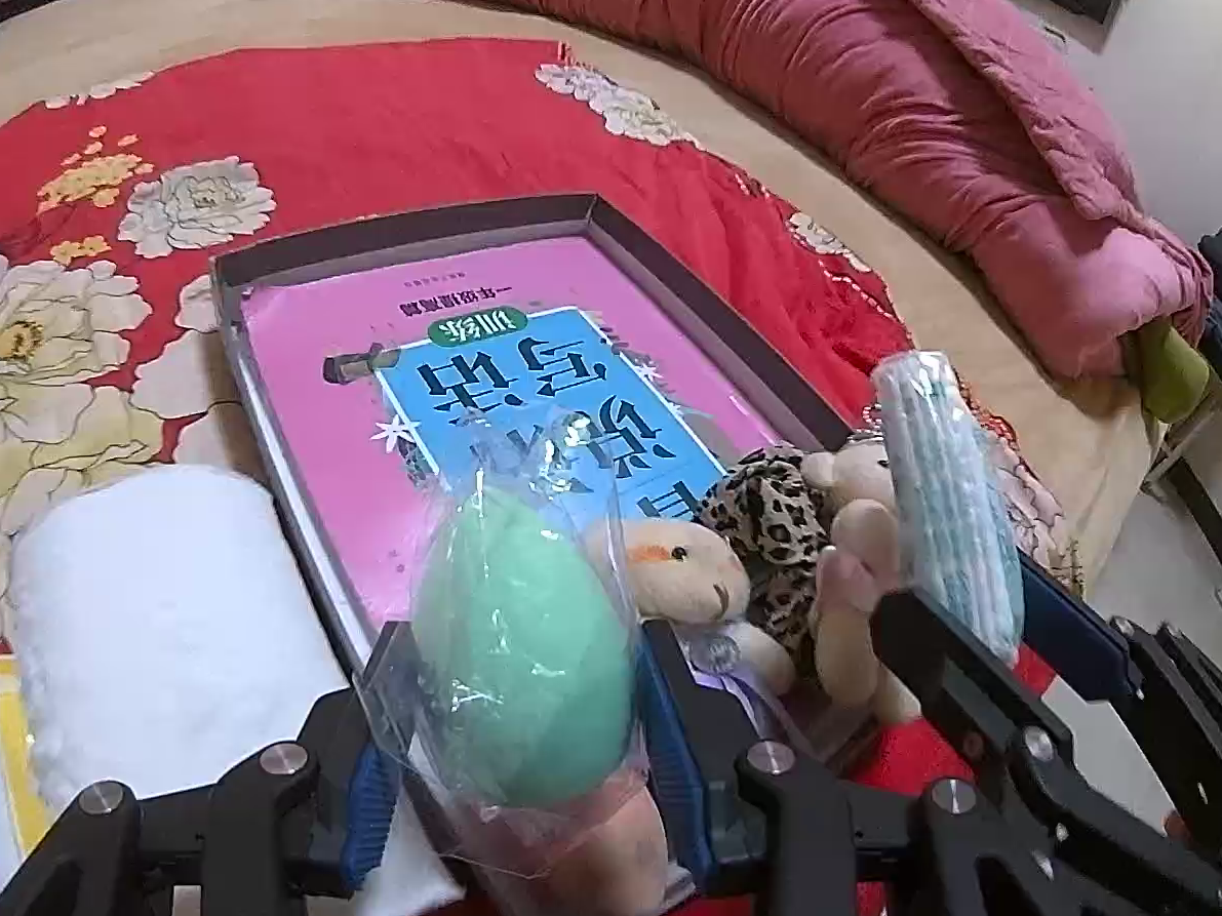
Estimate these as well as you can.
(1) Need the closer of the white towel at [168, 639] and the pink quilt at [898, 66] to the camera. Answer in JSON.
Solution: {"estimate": "white towel"}
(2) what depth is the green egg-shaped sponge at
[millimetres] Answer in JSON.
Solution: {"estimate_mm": 98}
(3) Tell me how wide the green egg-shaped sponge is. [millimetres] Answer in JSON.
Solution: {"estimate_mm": 35}
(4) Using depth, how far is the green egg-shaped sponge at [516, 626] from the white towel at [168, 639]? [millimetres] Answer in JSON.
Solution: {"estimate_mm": 78}
